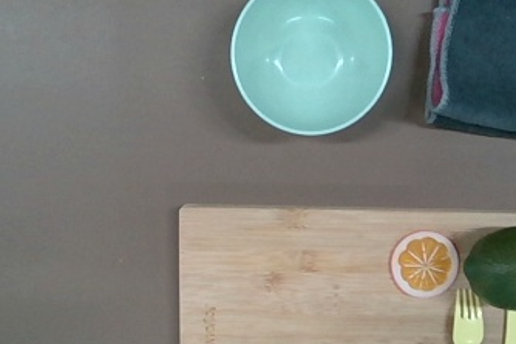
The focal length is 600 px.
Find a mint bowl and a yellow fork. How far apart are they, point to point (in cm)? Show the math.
Mint bowl: at (311, 40), depth: about 48.1 cm
Yellow fork: at (468, 326), depth: about 50.8 cm
Gap in the image plane: about 27.2 cm
Depth gap = 50.8 - 48.1 = 2.7 cm
Distance = sqrt(gap in the image plane^2 + depth gap^2) = sqrt(27.2^2 + 2.7^2) = 27.3 cm
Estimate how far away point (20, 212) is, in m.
0.522
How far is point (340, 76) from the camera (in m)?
0.483
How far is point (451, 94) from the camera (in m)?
0.462
